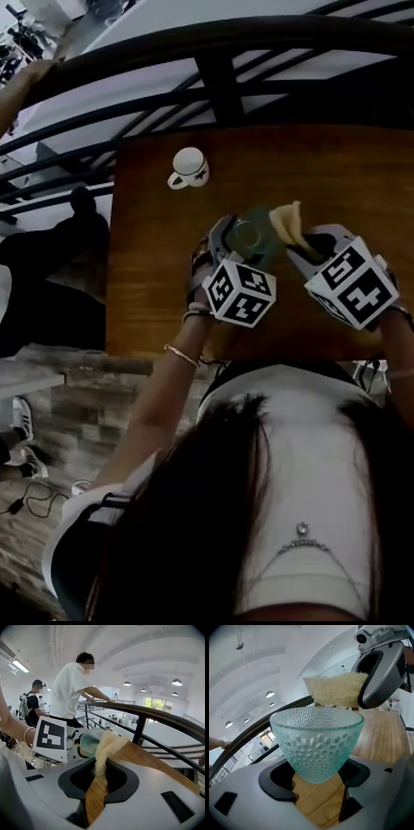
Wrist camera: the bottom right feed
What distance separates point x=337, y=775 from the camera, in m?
0.169
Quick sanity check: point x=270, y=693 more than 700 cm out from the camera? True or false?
False.
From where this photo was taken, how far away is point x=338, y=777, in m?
0.162
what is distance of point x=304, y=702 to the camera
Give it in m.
0.501
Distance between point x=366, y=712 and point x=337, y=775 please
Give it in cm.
56.7
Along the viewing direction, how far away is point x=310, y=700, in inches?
20.8
